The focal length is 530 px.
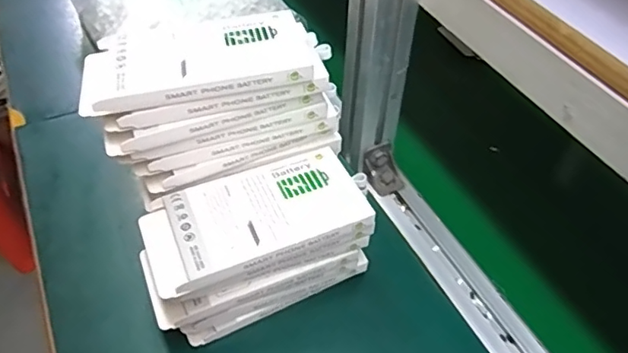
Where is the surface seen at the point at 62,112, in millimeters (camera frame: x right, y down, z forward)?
(-272, -69, 578)

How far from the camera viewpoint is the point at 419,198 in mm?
513

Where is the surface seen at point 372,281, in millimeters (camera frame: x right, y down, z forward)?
(49, 89, 450)

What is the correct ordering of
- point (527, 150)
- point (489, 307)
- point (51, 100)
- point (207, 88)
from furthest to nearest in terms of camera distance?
point (527, 150)
point (51, 100)
point (489, 307)
point (207, 88)

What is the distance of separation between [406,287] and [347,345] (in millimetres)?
71

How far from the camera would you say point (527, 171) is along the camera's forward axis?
65.5 centimetres

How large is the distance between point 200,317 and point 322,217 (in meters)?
0.11

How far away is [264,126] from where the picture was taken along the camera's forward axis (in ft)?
1.26

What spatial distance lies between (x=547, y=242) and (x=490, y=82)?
20.9cm

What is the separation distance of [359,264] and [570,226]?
0.32 metres

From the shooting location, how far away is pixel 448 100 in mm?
704

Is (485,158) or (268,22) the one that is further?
(485,158)

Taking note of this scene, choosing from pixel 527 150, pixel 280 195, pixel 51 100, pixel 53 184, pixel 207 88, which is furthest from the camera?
pixel 527 150

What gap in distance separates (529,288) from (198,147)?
1.454 feet

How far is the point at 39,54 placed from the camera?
639mm

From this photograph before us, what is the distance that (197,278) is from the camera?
338 mm

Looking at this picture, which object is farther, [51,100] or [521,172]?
[521,172]

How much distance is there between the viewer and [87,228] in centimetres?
47.3

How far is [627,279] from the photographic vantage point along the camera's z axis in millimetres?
557

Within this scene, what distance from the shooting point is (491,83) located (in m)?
0.68

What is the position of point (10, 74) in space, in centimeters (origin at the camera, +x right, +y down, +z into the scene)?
(-36.6, -12.2, 64.2)

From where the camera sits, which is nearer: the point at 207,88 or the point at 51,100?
the point at 207,88

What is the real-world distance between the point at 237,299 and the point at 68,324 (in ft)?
0.46
